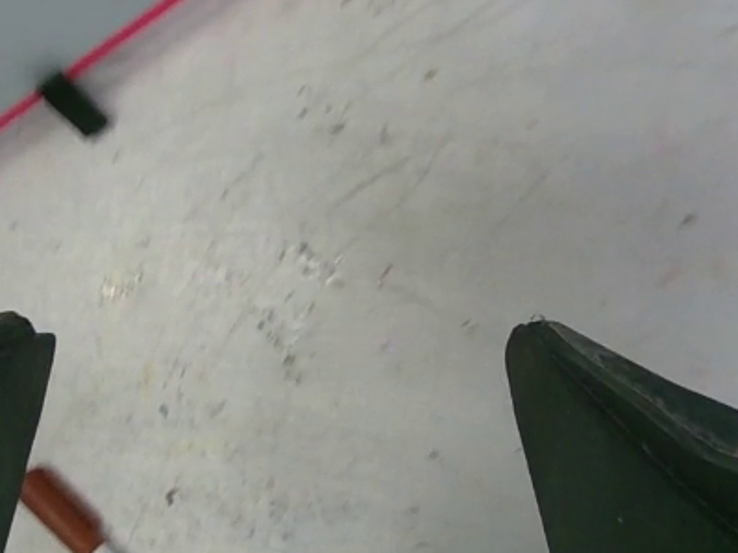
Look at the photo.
> Distance, pixel (357, 478) to pixel (531, 389), in centimeters?
16.1 centimetres
> What distance is there between pixel (82, 317) and pixel (135, 291), in centimeters?
2.4 centimetres
> For the log: distance between pixel (541, 224) and pixel (295, 196), in centimeters?
9.0 centimetres
> Is pixel (178, 182) more than 10 centimetres from where the picture was taken?
yes
> Give me the depth of pixel (82, 317). Answer in centimeters.
30.3 centimetres
> Depth of pixel (357, 478) from the viewer, in centimeters?
28.9 centimetres
